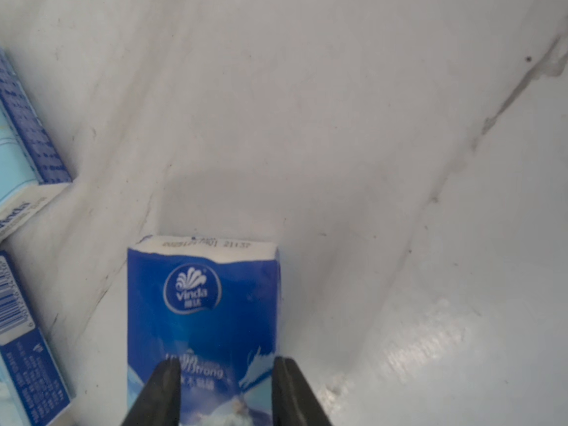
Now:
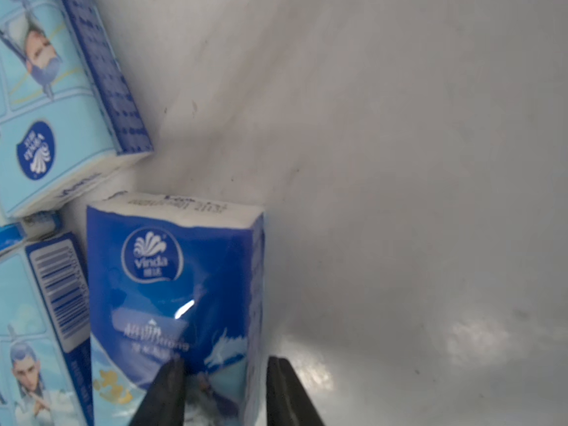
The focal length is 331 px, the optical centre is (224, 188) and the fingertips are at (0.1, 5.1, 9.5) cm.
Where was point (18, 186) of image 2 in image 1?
out of view
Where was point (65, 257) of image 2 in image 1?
out of view
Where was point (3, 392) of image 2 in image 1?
out of view
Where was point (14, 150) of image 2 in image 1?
out of view
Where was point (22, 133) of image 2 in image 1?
out of view
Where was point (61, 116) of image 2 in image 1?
out of view
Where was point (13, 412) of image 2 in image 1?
out of view
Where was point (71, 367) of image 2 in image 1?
[6, 357]
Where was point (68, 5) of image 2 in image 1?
out of view
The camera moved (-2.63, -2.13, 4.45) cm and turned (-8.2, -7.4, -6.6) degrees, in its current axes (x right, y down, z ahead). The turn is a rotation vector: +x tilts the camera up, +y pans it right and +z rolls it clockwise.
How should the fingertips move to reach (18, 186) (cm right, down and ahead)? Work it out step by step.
Same point in image 1: out of view, so can't triangulate
Depth ≈ 10.7 cm
Right of the camera = (x - centre x) * depth / focal length = (18 - 224) * 10.7 / 331 = -6.7 cm
Down from the camera = (y - centre y) * depth / focal length = (186 - 188) * 10.7 / 331 = -0.1 cm
Offset = (right, down, depth) - fingertips = (-6.7, -0.1, 10.7) - (0.1, 5.1, 9.5) = (-6.8, -5.2, 1.2) cm
Between the fingers? no
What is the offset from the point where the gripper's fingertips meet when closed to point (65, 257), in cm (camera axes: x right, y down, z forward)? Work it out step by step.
Same point in image 1: out of view, so can't triangulate
Depth ≈ 12.6 cm
Right of the camera ≈ -6.0 cm
Down from the camera ≈ 2.4 cm
Offset = (right, down, depth) - fingertips = (-6.0, 2.4, 12.6) - (0.1, 5.1, 9.5) = (-6.1, -2.7, 3.1) cm
Between the fingers? no
